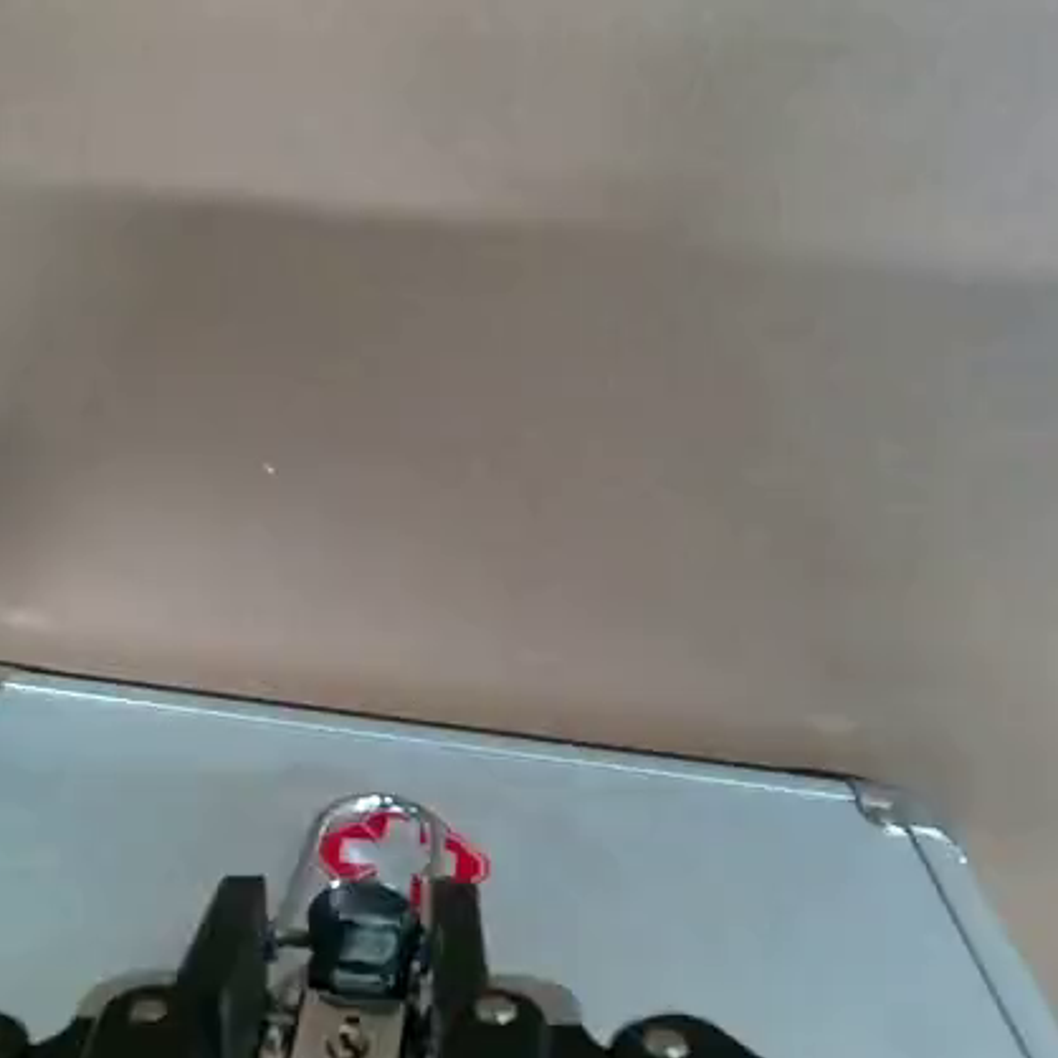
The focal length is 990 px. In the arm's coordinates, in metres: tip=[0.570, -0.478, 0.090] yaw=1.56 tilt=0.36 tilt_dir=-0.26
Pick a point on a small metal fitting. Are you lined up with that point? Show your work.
Small metal fitting: pixel (350, 1054)
Where the gripper would land: (352, 932)
Gap right in the picture ≈ 0.003 m
Gap up in the picture ≈ 0.001 m
Picture right, in the arm's axes = (cos(yaw), sin(yaw)) = (cos(1.56), sin(1.56)) = (0.011, 1.000)
Picture up, in the arm's axes = (-sin(yaw), cos(yaw)) = (-1.000, 0.011)
Move = gap right × picture right + gap up × picture up = 0.003 × (0.011, 1.000) + 0.001 × (-1.000, 0.011) = (-0.001, 0.003) m
New position = tip + move = (0.570, -0.478) + (-0.001, 0.003) = (0.569, -0.475) m
Distance to move = √((-0.001)² + 0.003²) = 0.003 m
Lined up (within 0.02 m)? 0.003 < 0.02, so yes
